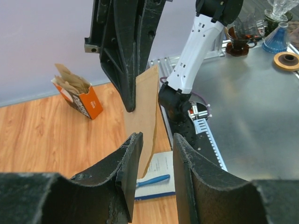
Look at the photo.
You're trying to reach the filter located at x=145, y=107. Move left or right?
left
depth of the filter located at x=145, y=107
Round it.
19 centimeters
